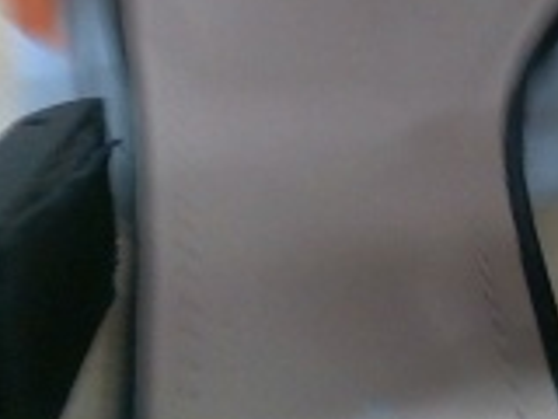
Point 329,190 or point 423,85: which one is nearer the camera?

Comparing how far point 329,190 and point 423,85 are from the camera, the nearer is point 329,190.

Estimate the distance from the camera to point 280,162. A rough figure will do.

The distance from the camera to point 280,162 comes out to 9 centimetres.

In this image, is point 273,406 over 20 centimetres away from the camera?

No.

